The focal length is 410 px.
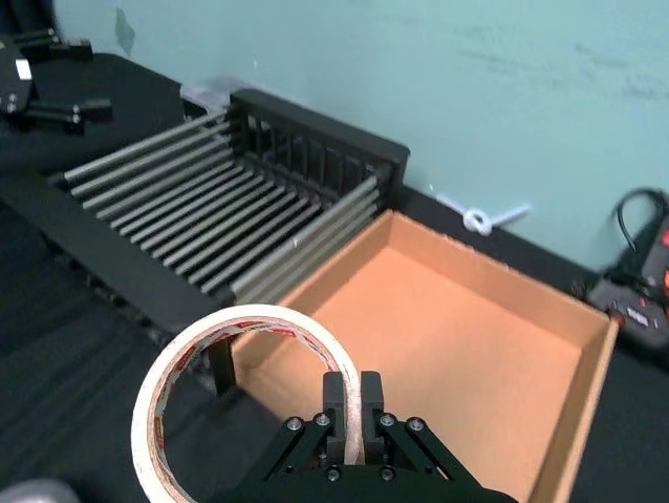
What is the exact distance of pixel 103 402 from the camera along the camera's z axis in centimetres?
27.2

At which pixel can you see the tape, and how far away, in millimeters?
(244, 316), 190 millimeters

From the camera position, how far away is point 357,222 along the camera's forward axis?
1.169 ft

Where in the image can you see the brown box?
[438,334]

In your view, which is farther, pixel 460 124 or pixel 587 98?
pixel 460 124

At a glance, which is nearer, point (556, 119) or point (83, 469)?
point (83, 469)

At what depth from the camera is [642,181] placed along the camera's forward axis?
329 millimetres

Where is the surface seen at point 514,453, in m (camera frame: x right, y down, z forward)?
(0.115, 0.129, 0.260)

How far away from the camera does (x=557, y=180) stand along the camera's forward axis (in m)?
0.372

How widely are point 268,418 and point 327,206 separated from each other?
0.748 feet

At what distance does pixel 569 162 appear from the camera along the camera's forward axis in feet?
1.173

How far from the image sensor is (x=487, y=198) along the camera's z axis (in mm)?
428

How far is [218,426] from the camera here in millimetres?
264

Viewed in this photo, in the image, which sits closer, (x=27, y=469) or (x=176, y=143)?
(x=27, y=469)

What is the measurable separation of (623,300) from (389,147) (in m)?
0.224

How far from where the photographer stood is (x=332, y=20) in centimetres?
44.8

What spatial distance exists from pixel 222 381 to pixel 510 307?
23.8 cm

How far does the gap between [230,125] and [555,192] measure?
1.103ft

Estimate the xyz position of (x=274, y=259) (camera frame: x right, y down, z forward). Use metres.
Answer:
(-0.040, 0.006, 0.272)
